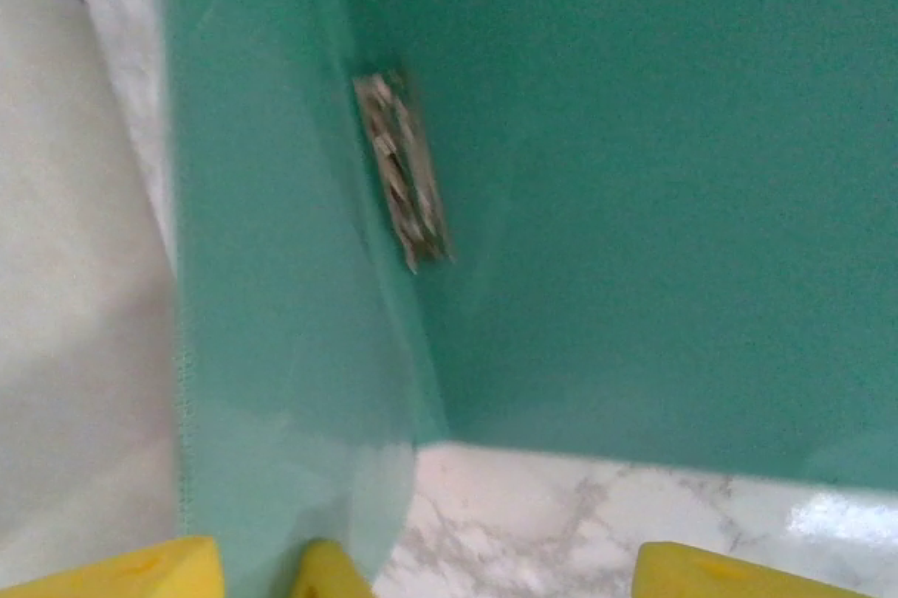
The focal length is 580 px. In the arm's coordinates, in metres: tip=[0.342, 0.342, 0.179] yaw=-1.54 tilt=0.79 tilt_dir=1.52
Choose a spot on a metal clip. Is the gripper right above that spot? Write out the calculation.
Metal clip: at (387, 107)
Spot straight below the gripper: (767, 325)
Error right in the picture ≈ -0.174 m
Error up in the picture ≈ 0.072 m
Picture right, in the arm's axes = (cos(yaw), sin(yaw)) = (cos(-1.54), sin(-1.54)) = (0.031, -1.000)
Picture up, in the arm's axes = (-sin(yaw), cos(yaw)) = (1.000, 0.031)
Move = error right · picture right + error up · picture up = -0.174 · (0.031, -1.000) + 0.072 · (1.000, 0.031) = (0.067, 0.176) m
Goal = tip + move = (0.342, 0.342) + (0.067, 0.176) = (0.409, 0.518) m
Distance to move = √(0.067² + 0.176²) = 0.188 m
Lined up (within 0.02 m)? 0.188 ≥ 0.02, so no
